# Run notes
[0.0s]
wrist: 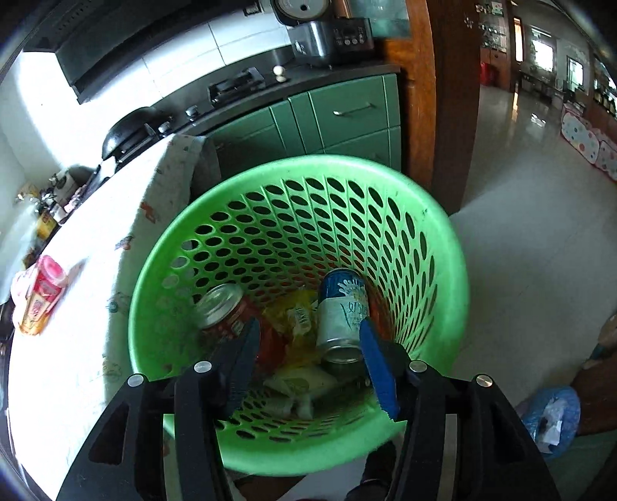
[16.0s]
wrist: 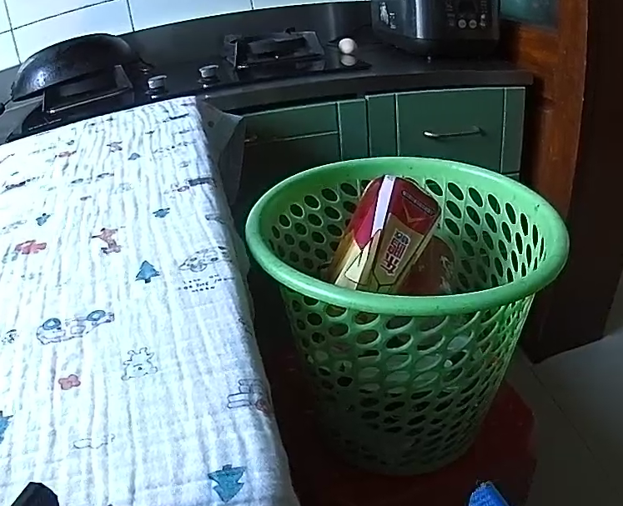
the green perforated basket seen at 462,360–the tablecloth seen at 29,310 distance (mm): 318
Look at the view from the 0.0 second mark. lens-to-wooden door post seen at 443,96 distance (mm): 538
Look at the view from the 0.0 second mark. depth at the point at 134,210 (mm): 256
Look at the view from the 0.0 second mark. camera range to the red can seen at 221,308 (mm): 235
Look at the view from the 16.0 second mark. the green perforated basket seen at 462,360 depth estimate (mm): 371
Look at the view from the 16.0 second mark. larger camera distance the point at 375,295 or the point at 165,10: point at 165,10
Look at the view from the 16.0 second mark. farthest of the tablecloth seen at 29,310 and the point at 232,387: tablecloth seen at 29,310
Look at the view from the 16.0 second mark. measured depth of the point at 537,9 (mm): 1057
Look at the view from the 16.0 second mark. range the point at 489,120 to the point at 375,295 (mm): 880
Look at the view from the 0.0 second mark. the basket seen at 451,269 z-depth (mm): 123
